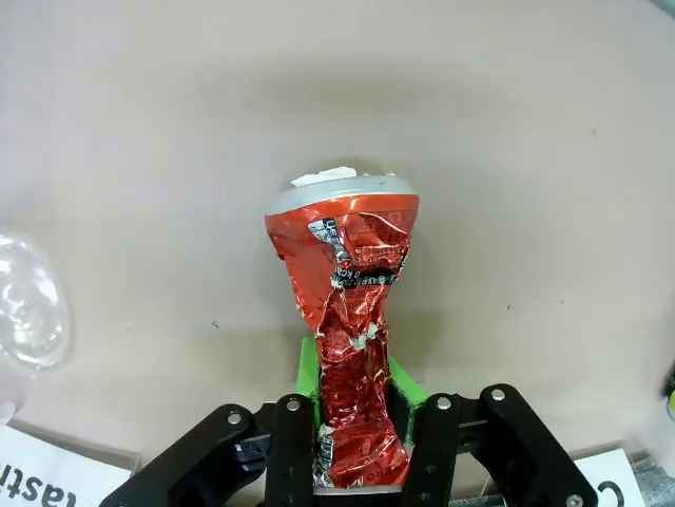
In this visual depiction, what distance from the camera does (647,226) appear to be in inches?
6.43

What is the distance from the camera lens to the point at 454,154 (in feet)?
0.49

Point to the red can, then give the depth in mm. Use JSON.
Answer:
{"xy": [346, 252], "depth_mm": 107}

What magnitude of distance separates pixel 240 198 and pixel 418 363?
109mm

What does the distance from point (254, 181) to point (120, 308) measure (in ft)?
0.29

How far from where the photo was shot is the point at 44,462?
6.28 inches

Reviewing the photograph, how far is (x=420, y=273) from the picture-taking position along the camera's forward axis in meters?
0.16

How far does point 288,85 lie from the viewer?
0.453ft

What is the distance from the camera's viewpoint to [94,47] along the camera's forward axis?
125 millimetres

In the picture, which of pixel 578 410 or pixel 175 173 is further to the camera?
pixel 578 410

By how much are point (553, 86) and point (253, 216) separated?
0.15 m

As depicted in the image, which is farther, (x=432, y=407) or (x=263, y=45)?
(x=263, y=45)

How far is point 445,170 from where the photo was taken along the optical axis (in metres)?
0.15

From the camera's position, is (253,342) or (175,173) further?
(253,342)

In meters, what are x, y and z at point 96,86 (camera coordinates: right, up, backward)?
(-0.105, 0.076, -0.131)

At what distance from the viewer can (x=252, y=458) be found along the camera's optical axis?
9.5 cm

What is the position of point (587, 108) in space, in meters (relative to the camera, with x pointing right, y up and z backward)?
(0.120, 0.073, -0.145)

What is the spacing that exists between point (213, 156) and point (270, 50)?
1.91 inches
